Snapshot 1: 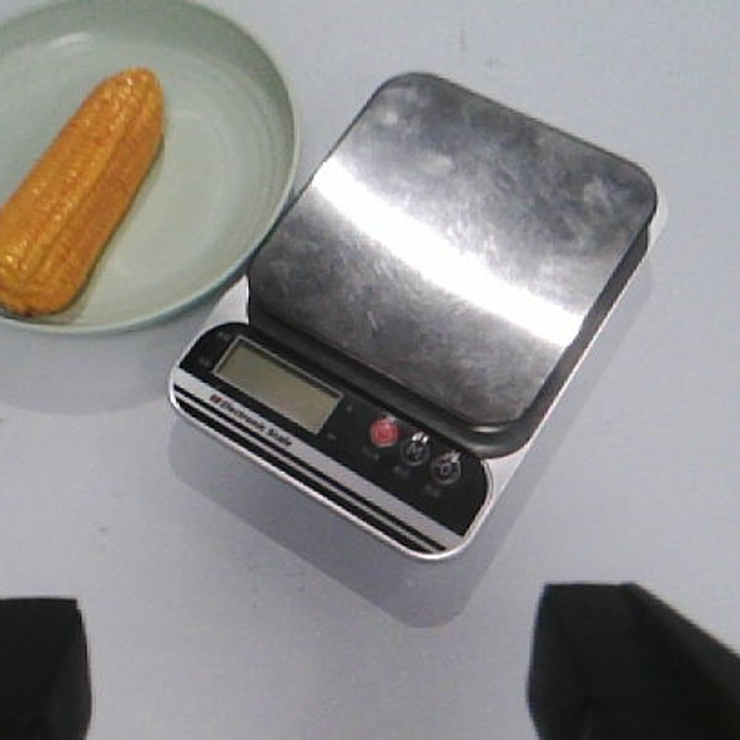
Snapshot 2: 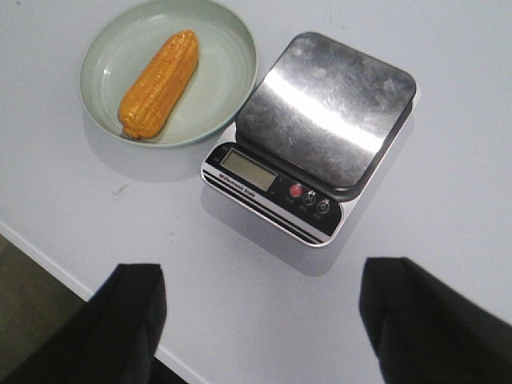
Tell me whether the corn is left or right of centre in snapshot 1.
left
